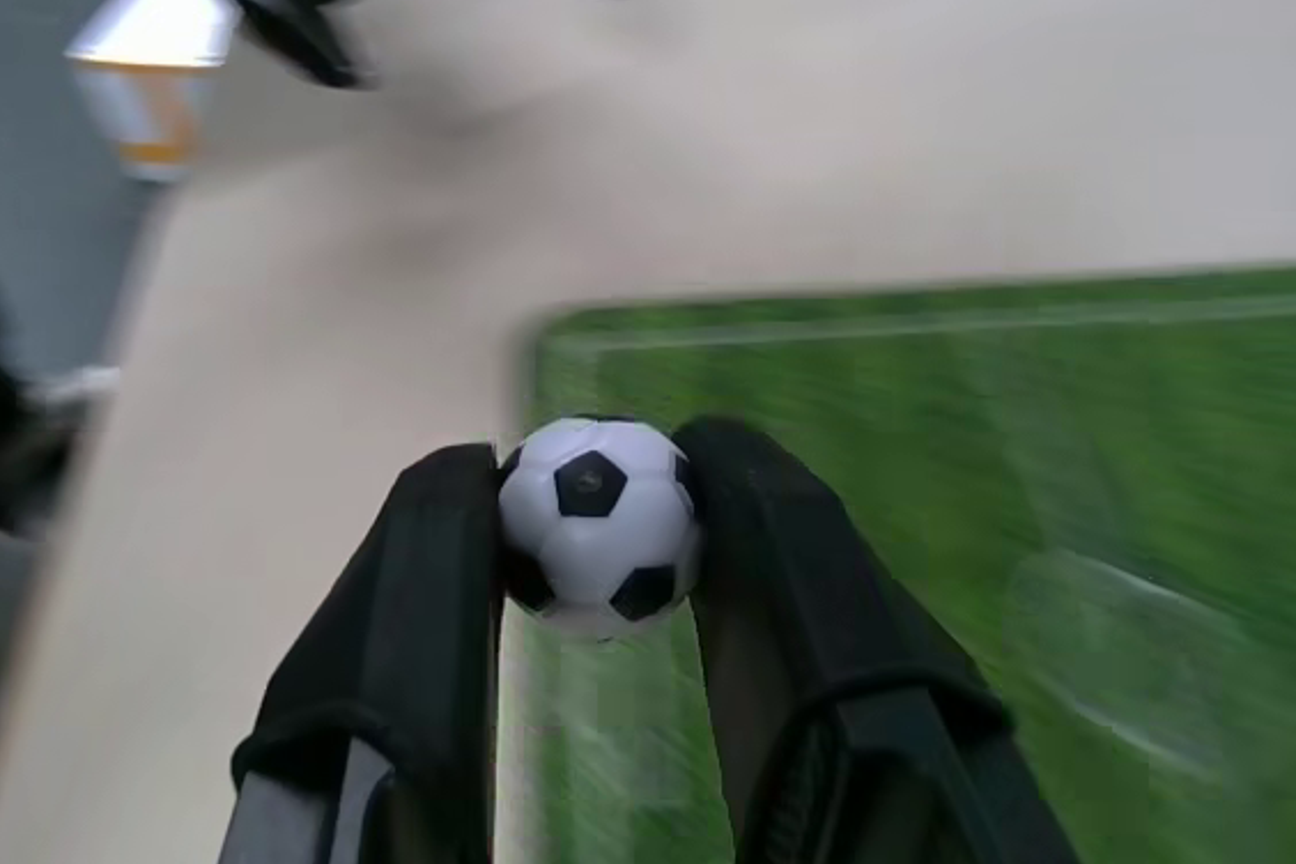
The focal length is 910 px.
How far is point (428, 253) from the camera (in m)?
0.255
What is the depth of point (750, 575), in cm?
7.0
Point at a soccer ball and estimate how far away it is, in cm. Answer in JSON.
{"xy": [603, 529], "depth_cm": 8.2}
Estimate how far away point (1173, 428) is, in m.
0.204
